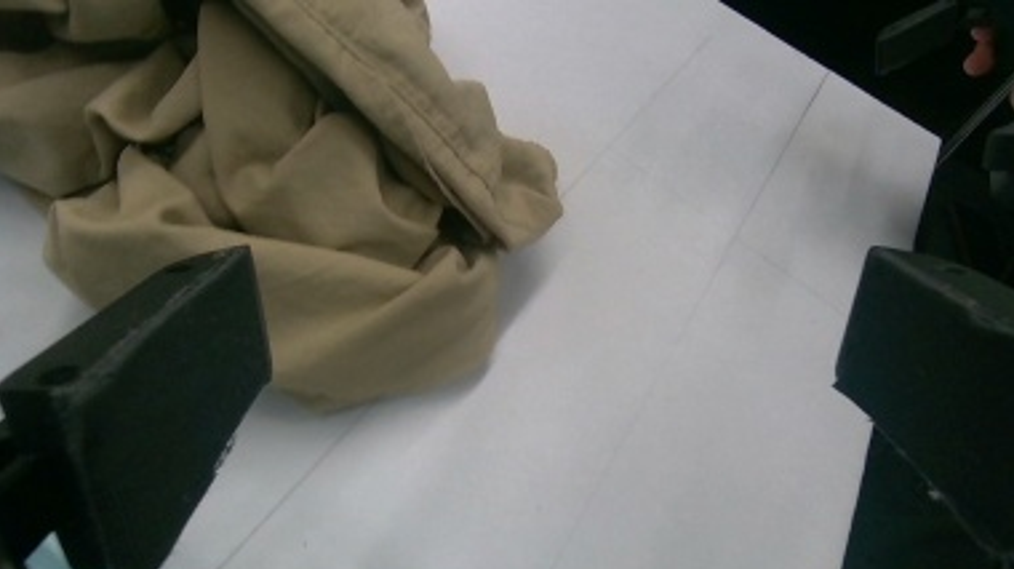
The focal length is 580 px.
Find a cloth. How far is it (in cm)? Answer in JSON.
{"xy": [270, 126], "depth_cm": 17.8}
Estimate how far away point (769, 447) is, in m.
0.270
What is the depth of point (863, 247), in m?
0.370
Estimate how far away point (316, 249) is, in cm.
18.2
